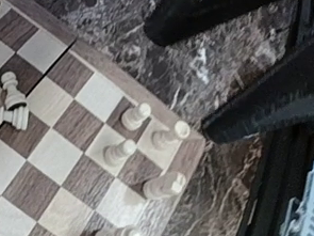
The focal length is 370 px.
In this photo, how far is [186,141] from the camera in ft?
1.024

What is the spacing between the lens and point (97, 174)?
259 mm

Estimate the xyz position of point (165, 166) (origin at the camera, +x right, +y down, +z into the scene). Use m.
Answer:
(0.007, 0.039, 0.292)

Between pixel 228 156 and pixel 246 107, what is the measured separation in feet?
0.857

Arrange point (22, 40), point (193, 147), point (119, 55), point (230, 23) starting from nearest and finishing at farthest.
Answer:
point (22, 40), point (193, 147), point (119, 55), point (230, 23)

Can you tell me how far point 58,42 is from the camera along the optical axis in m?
0.281

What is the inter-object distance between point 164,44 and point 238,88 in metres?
0.278

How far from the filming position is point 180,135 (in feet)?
0.892

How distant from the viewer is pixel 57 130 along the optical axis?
0.255 metres

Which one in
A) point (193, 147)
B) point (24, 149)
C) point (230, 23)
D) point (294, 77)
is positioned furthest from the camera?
point (230, 23)

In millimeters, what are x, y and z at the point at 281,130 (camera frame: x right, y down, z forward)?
(150, 14, 422)

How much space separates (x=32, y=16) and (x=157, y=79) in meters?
0.133

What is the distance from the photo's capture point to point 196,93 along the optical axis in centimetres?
37.3

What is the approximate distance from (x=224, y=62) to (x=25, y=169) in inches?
10.36

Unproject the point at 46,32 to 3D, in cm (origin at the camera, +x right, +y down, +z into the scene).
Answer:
(-8.7, -6.9, 27.9)

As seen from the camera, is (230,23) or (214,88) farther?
(230,23)

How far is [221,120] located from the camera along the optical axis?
116 mm

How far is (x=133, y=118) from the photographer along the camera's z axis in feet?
0.922

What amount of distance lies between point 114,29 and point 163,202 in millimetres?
173

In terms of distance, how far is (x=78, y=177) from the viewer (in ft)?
0.823

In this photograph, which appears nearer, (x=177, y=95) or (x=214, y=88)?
(x=177, y=95)

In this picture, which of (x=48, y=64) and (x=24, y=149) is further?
(x=48, y=64)
